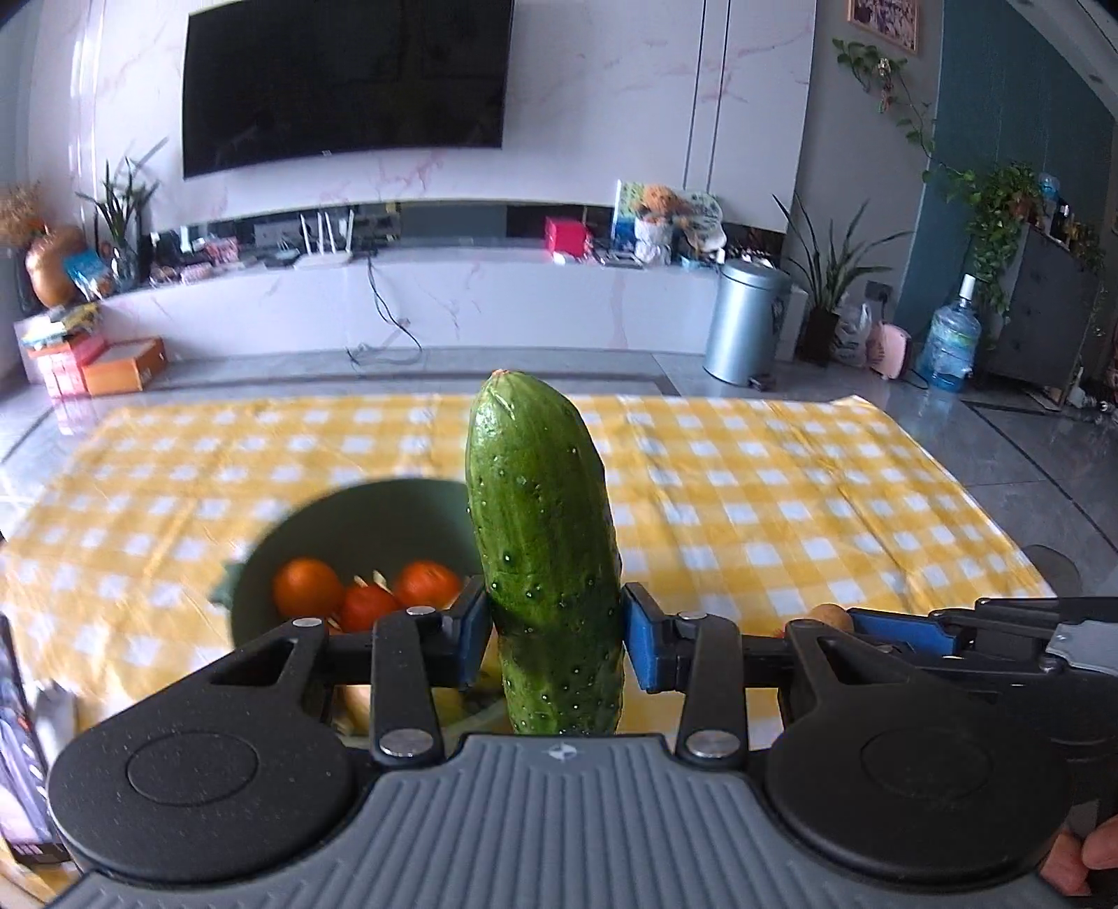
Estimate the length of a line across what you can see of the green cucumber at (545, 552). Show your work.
Physical span ~ 3.4 cm
Endpoints: (481, 564), (615, 541)
Span in pixels = sqrt((615 - 481)**2 + (564 - 541)**2) = 136 px
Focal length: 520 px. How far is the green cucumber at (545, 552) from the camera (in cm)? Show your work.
Distance from the camera = focal length * physical span / span in pixels = 520 * 3.4 / 136 = 13.0 cm
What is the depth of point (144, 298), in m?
1.418
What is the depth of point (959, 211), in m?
1.834
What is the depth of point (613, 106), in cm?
156.6
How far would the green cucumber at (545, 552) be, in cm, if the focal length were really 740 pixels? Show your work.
Distance from the camera = focal length * physical span / span in pixels = 740 * 3.4 / 136 = 18.5 cm
